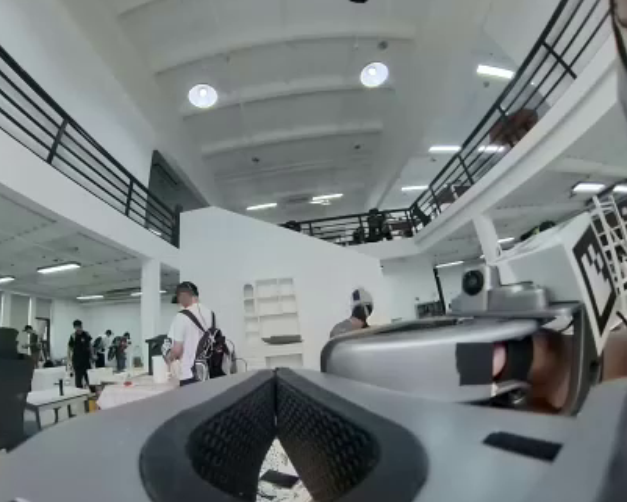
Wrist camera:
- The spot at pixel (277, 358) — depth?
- 3.626m
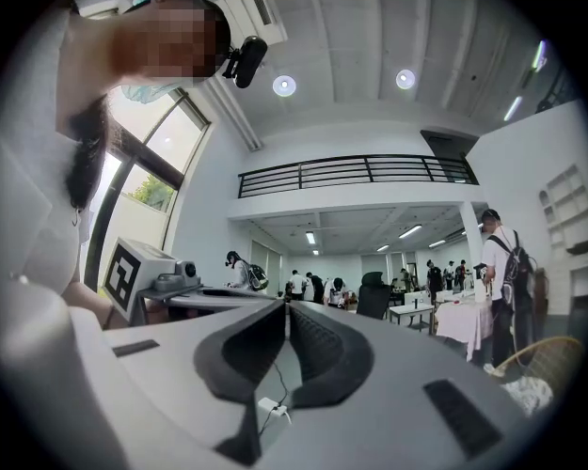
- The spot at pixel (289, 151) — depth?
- 3.392m
